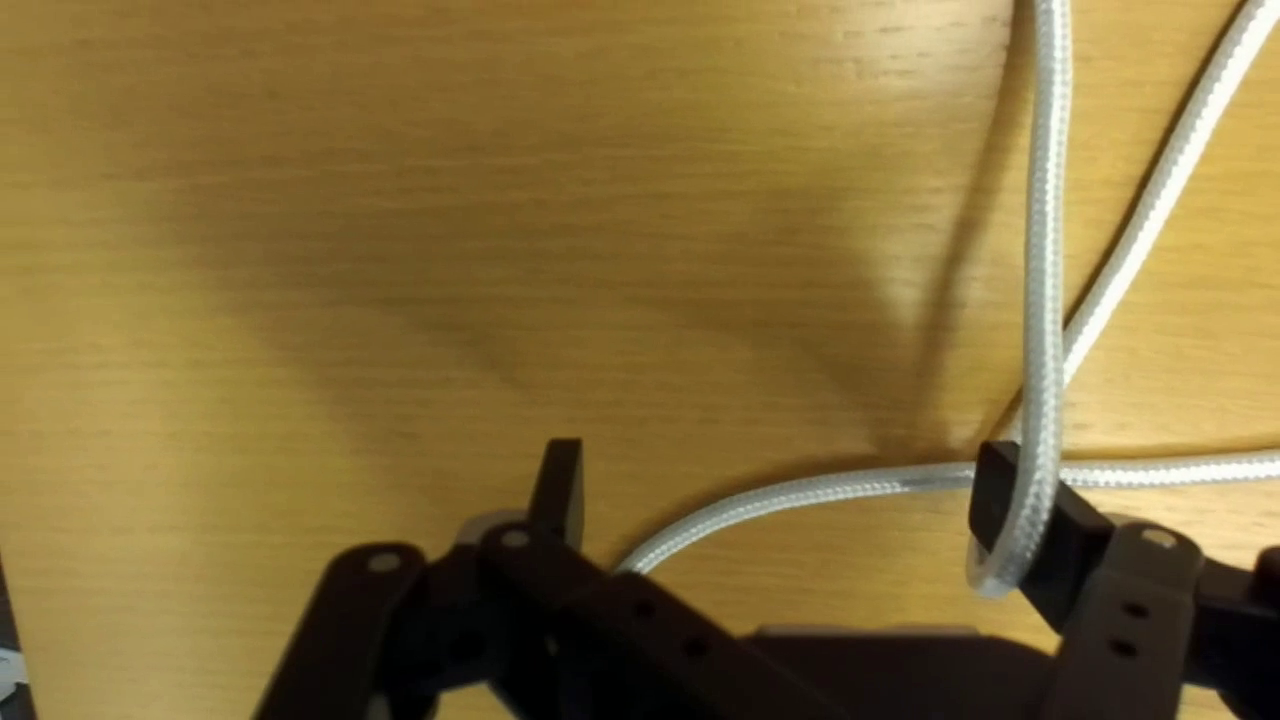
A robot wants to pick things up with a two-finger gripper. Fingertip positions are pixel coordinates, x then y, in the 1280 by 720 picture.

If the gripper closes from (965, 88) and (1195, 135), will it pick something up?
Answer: No

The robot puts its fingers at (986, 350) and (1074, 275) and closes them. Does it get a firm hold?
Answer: No

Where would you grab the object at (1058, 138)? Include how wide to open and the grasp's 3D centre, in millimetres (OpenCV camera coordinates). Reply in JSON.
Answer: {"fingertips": [[923, 267], [1145, 304]], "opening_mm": 47, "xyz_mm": [85, -17, 160]}

